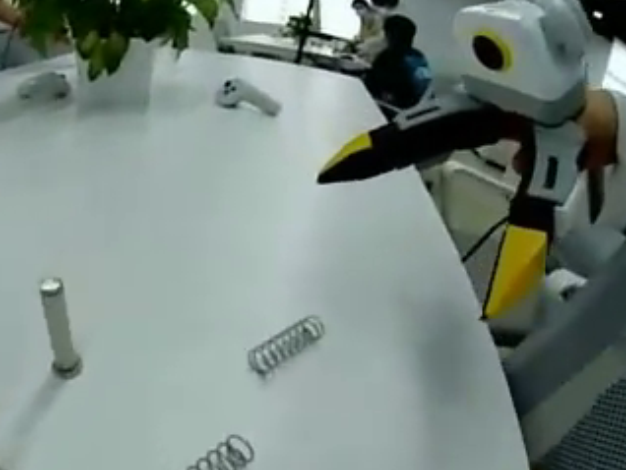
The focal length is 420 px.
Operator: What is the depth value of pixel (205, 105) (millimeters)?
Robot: Pixel (205, 105) sits about 754 mm away.
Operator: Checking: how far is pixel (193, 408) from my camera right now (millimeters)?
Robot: I'd estimate 189 mm.
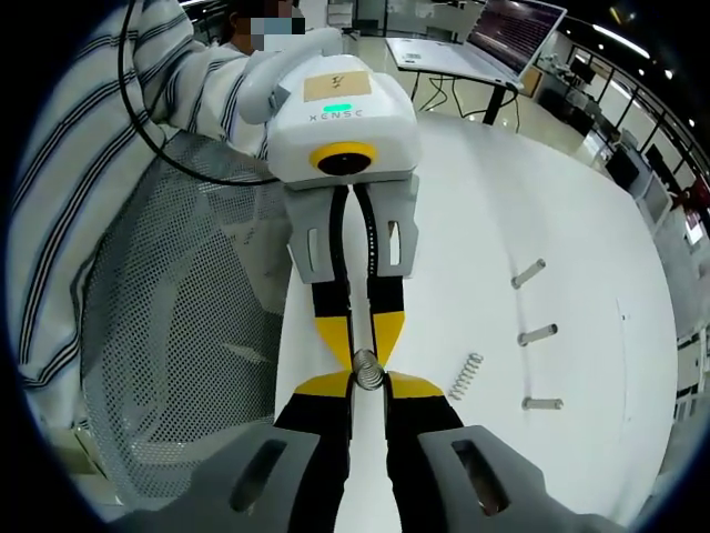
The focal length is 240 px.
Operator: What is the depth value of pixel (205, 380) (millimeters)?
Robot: Pixel (205, 380) sits about 167 mm away.
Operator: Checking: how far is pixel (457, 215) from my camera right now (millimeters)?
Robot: I'd estimate 300 mm.
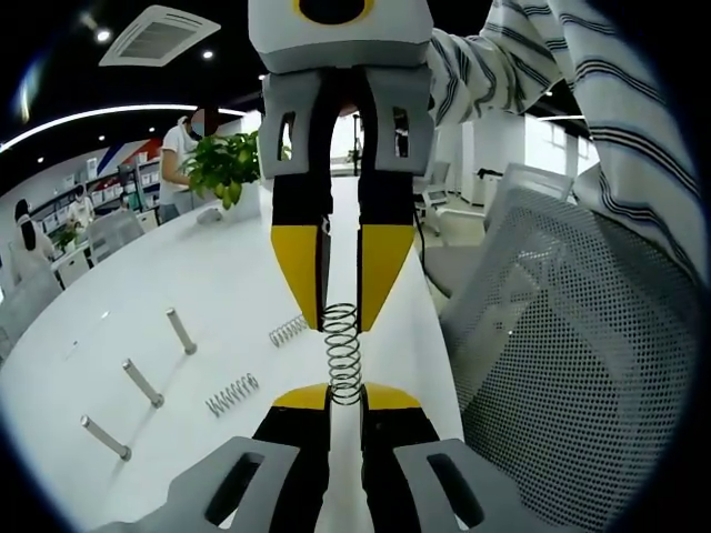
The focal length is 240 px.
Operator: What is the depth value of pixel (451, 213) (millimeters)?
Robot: Pixel (451, 213) sits about 1153 mm away.
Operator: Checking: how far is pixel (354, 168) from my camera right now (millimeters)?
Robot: I'd estimate 2868 mm.
